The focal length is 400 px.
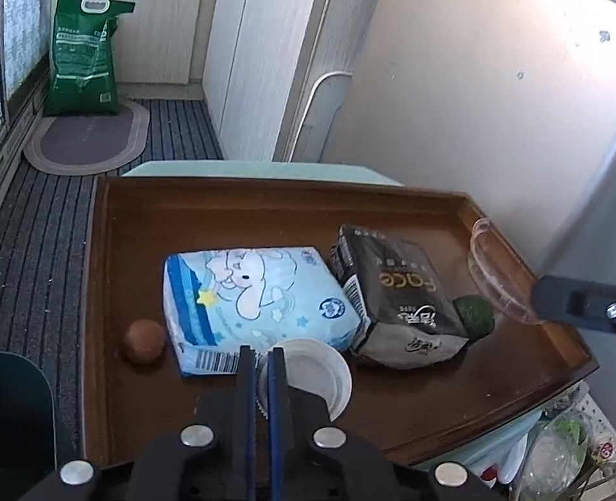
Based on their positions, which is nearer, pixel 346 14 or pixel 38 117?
pixel 346 14

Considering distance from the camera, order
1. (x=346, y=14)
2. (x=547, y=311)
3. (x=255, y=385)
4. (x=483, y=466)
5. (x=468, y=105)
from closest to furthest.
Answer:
(x=255, y=385) < (x=547, y=311) < (x=483, y=466) < (x=468, y=105) < (x=346, y=14)

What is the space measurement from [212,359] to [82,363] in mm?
48

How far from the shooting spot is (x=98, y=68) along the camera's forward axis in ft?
3.454

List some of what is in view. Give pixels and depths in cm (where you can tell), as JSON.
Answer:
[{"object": "black crinkled packet", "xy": [399, 307], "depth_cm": 17.3}, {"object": "dark brown wooden tray", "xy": [111, 282]}, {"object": "white round cup", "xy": [316, 371]}]

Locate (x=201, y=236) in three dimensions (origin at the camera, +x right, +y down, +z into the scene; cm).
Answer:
(-5.6, -0.7, 20.4)

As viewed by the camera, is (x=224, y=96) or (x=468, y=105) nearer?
(x=468, y=105)

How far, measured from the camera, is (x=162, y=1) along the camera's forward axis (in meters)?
1.082

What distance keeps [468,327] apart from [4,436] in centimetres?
48.3

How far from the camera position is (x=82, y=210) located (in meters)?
0.800

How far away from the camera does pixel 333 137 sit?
0.622 metres

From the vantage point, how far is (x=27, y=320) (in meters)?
0.560

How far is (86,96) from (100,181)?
1165 millimetres

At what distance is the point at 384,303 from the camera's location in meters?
0.172

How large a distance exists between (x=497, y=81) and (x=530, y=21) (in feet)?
0.228

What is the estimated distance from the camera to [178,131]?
1183 mm

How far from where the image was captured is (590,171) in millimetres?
246

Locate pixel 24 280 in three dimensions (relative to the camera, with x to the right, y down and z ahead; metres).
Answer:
(-0.541, 0.056, 0.613)
